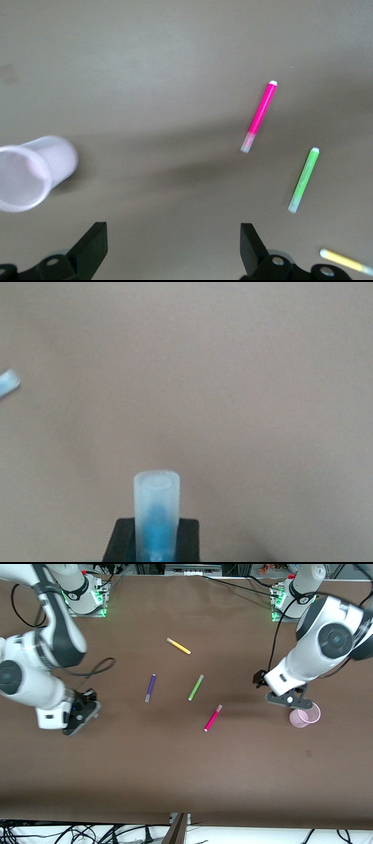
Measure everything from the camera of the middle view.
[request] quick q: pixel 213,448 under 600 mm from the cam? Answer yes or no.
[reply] Yes
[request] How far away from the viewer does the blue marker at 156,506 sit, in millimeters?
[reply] It's roughly 147 mm from the lens.
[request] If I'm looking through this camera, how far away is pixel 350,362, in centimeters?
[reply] Close to 34.5 cm.
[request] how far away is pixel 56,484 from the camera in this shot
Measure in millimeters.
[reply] I'd estimate 404 mm.
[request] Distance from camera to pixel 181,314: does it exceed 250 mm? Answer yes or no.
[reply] Yes
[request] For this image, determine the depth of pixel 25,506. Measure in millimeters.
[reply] Roughly 413 mm from the viewpoint.
